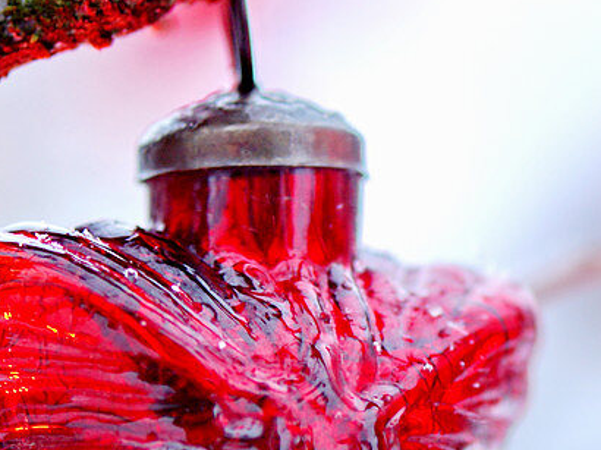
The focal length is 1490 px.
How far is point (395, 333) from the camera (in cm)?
14.5
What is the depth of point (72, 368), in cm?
13.0
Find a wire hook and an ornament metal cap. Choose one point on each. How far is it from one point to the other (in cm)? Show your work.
Wire hook: at (239, 30), depth ≈ 14.0 cm
Ornament metal cap: at (249, 137), depth ≈ 13.7 cm
Offset across the image ≈ 1.1 cm
Depth offset = 14.0 - 13.7 = 0.3 cm
Distance = sqrt(offset across the image^2 + depth offset^2) = sqrt(1.1^2 + 0.3^2) = 1.1 cm
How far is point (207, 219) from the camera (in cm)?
14.0
